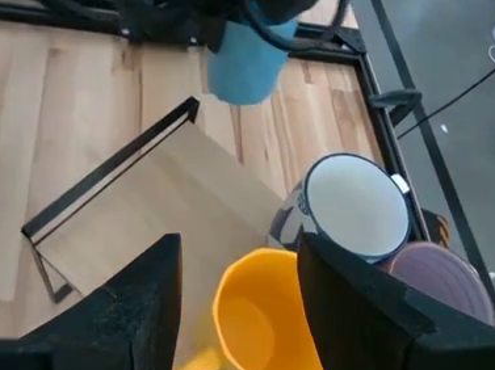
(1) To move the orange mug at x=258, y=354 onto the spot of the white mug at x=345, y=205 by the shortest path, which way does it go in the image, right or left?
Solution: Right
(2) If the camera image is displayed rotated a half-turn, which side, left or right, would the orange mug at x=258, y=354 be on relative to the white mug at x=345, y=205?
Solution: Right
(3) If you rotated this photo by 180 degrees, would the white mug at x=345, y=205 be the higher of the two, compared with the orange mug at x=258, y=354?
Solution: No
